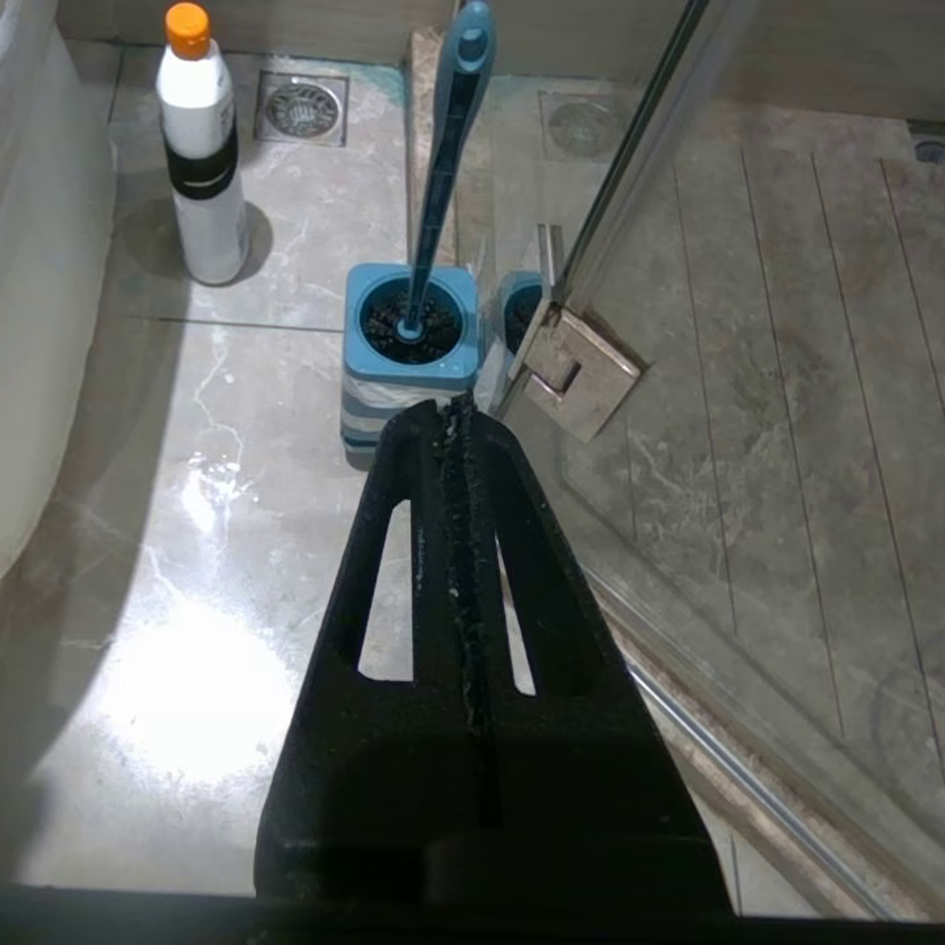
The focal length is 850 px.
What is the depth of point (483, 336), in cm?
62.9
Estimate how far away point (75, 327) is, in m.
0.751
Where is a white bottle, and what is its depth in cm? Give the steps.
Position in the image: (197, 100)
Endpoints: (166, 148), (236, 137)
Span in the image = √((236 − 166)² + (148 − 137)²) = 71 px
Real span ≈ 5.7 cm
Distance = focal length × real span ÷ span in the image = 850 × 5.7 ÷ 71 = 68.2 cm
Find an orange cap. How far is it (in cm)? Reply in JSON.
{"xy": [180, 41], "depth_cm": 61.3}
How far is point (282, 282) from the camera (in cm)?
83.9
